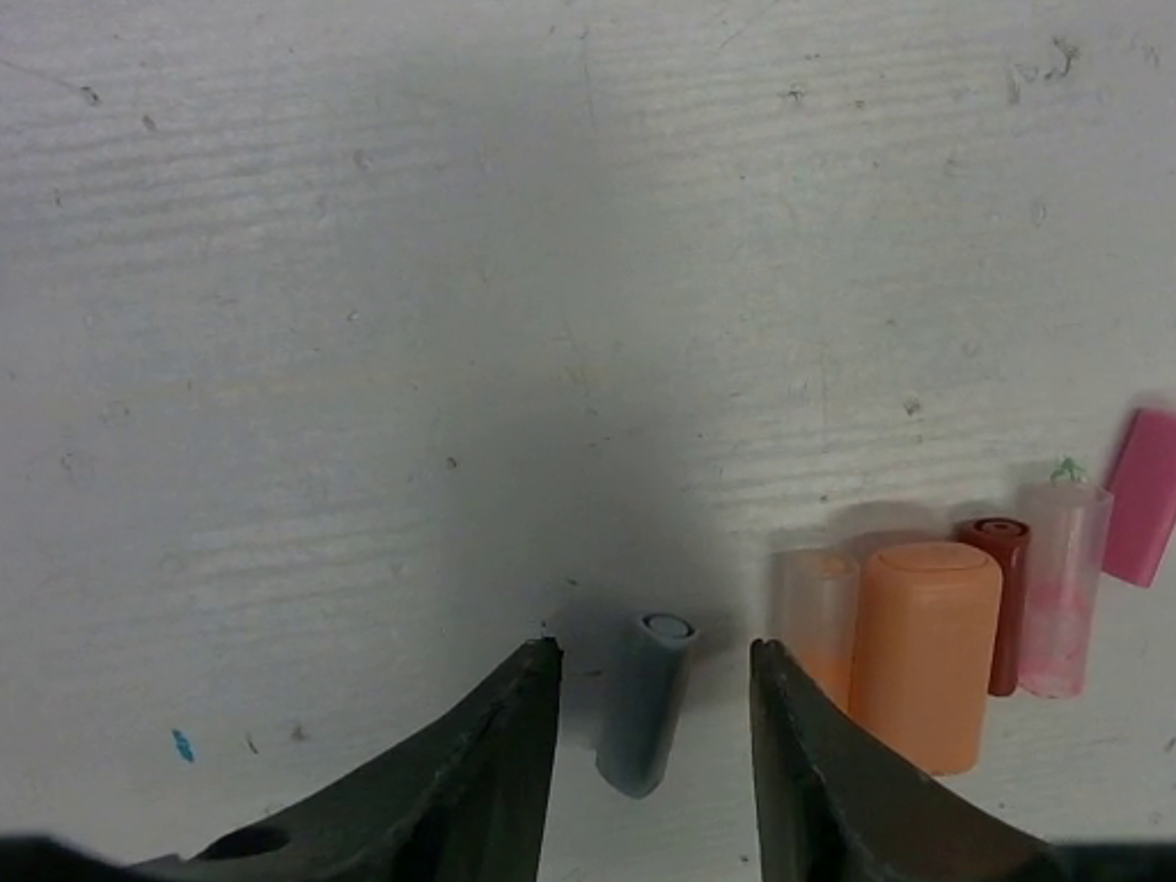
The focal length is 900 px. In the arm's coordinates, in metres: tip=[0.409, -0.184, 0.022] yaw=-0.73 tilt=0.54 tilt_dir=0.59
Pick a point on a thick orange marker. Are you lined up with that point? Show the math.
Thick orange marker: pixel (934, 592)
Spot straight below the gripper: (666, 648)
Error right in the picture ≈ 0.042 m
Error up in the picture ≈ 0.012 m
Picture right, in the arm's axes = (cos(yaw), sin(yaw)) = (cos(-0.73), sin(-0.73)) = (0.745, -0.667)
Picture up, in the arm's axes = (-sin(yaw), cos(yaw)) = (0.667, 0.745)
Move = error right × picture right + error up × picture up = 0.042 × (0.745, -0.667) + 0.012 × (0.667, 0.745) = (0.039, -0.019) m
New position = tip + move = (0.409, -0.184) + (0.039, -0.019) = (0.448, -0.203) m
Distance to move = √(0.039² + (-0.019)²) = 0.043 m
Lined up (within 0.02 m)? 0.043 ≥ 0.02, so no
